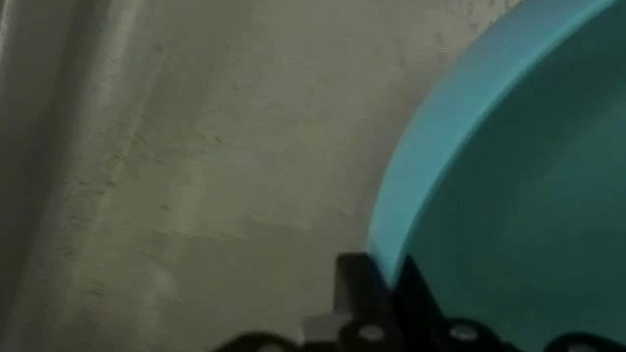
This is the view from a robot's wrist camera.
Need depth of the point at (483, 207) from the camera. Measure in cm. 20.1 centimetres
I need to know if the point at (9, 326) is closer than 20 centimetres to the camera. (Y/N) N
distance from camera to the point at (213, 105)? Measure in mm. 391 millimetres
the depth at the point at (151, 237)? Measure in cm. 45.0 centimetres
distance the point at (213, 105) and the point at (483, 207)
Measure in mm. 219 millimetres
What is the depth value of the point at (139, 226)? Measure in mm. 444 millimetres
